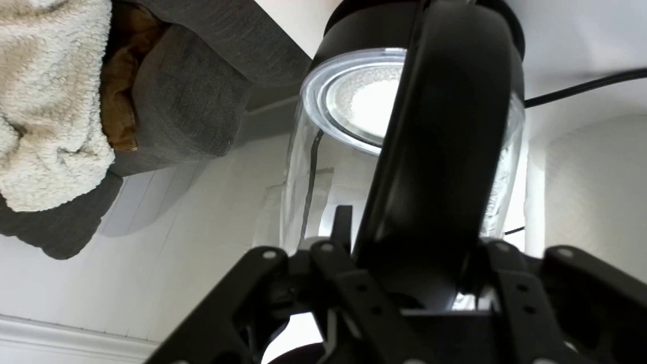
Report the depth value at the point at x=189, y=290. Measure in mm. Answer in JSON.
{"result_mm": 1559}
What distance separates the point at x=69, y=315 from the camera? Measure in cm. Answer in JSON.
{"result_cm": 125.9}
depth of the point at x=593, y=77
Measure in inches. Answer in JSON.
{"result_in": 11.2}
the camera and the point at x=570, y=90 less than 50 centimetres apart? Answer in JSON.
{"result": true}
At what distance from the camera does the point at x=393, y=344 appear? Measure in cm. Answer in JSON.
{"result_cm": 7.4}
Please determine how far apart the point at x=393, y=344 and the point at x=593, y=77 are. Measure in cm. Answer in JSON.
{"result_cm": 30.5}
